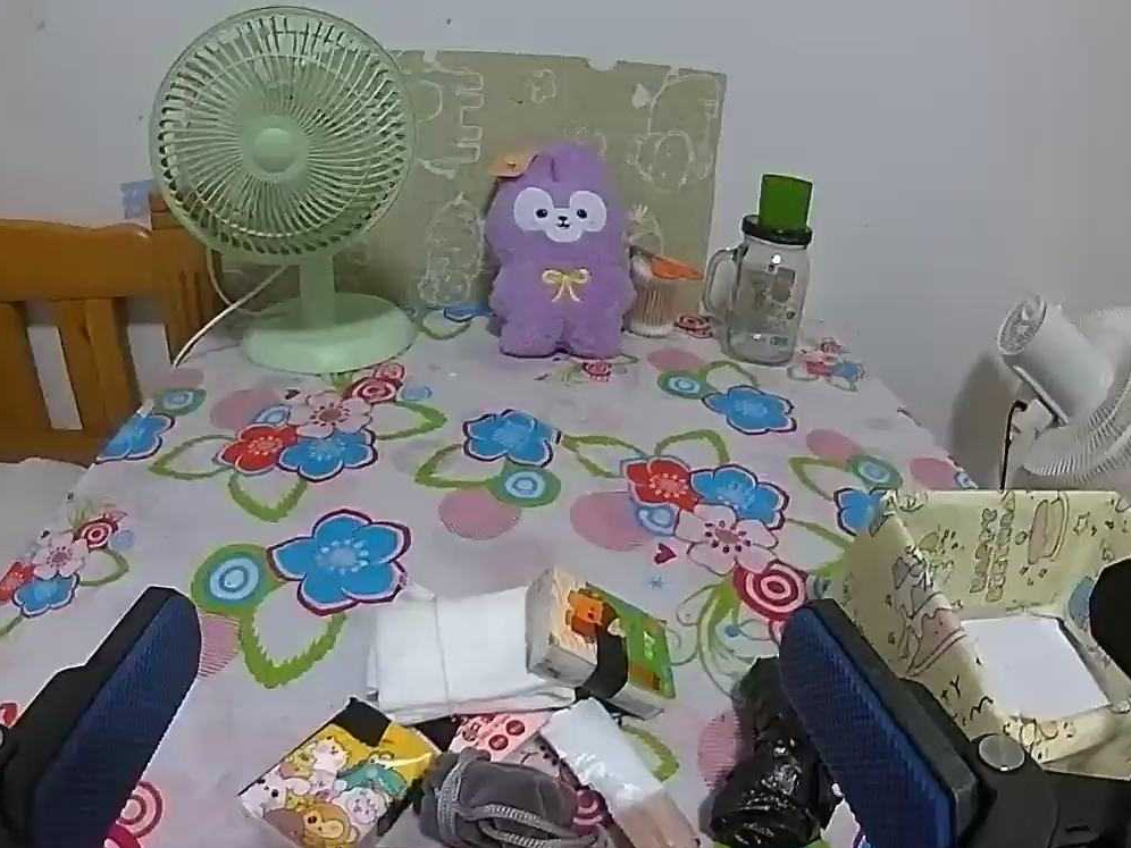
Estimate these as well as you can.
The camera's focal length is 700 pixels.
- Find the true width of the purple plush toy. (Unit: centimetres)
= 13.0
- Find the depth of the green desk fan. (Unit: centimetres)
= 48.1
